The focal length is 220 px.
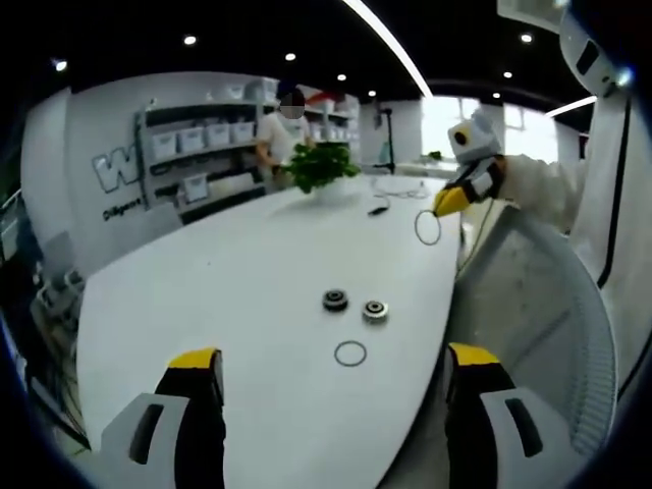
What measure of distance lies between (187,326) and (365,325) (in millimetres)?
321

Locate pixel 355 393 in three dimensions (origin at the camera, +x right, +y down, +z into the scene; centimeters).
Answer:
(2.9, 17.1, 21.7)

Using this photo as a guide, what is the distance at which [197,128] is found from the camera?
1656mm

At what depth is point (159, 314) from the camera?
34.6 cm

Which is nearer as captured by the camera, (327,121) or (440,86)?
(327,121)

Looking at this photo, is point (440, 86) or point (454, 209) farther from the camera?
point (440, 86)

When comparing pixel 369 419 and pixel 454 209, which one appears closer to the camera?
pixel 369 419

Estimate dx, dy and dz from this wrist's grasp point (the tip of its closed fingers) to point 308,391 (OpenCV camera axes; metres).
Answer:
(-0.030, 0.114, 0.107)

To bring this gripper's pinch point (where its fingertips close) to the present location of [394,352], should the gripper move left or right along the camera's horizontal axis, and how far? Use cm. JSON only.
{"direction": "right", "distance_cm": 8.5}

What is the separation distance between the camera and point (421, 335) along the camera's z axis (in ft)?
0.941

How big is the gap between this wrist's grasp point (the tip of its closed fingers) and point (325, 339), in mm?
200

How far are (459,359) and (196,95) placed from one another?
324.6cm

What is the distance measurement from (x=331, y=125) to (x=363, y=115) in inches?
74.50

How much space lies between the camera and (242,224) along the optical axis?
0.859 metres

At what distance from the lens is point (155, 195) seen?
188.6cm

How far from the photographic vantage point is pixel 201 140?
1773 mm

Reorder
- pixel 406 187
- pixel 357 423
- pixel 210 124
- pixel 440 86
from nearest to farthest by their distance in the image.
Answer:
pixel 357 423 < pixel 406 187 < pixel 210 124 < pixel 440 86

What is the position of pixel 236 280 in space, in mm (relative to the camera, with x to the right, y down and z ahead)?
(-215, 71, 464)

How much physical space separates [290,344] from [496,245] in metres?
0.397

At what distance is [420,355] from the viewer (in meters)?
0.256

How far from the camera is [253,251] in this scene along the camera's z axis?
0.604m

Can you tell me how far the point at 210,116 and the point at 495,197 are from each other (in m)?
3.023

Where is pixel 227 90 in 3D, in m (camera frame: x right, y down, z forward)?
(-1.160, -1.806, 1.753)

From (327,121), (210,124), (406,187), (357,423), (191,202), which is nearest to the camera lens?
(357,423)

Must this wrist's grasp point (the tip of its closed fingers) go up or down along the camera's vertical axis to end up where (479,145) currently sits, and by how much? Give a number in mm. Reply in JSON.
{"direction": "up", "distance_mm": 208}

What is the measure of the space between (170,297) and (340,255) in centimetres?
43.8

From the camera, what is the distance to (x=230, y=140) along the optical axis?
2.049 metres
